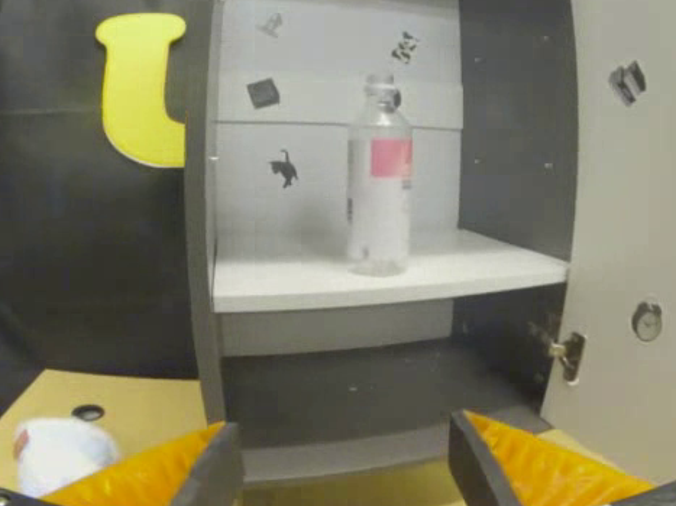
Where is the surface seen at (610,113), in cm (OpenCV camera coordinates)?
(25.3, -13.8, 35.5)

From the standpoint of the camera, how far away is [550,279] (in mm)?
436

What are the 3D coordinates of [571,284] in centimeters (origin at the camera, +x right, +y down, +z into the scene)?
(24.1, 4.3, 43.8)

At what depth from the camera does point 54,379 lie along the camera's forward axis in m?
0.77

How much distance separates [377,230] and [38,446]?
0.48m

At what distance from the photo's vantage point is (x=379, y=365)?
0.65m

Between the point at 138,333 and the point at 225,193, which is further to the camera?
the point at 138,333

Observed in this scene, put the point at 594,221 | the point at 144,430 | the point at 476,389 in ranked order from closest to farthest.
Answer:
the point at 594,221, the point at 476,389, the point at 144,430

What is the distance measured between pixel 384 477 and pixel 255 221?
443 millimetres

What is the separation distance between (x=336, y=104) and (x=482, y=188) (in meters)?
0.25

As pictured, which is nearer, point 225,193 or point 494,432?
point 494,432

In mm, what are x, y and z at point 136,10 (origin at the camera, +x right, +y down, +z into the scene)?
(-387, -504, 697)

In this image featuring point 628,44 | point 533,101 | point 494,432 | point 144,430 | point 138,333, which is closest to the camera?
point 494,432

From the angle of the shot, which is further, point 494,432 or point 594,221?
point 594,221

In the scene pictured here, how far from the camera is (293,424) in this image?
19.98 inches

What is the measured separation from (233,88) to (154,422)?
1.997 ft

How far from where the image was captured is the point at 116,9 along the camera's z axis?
26.98 inches

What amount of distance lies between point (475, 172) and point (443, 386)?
0.34m

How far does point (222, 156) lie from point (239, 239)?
5.04 inches

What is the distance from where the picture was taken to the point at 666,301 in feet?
1.02

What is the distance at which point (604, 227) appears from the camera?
38.4cm

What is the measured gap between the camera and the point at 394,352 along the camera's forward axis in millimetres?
695

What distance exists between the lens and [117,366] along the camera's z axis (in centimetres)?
84.7
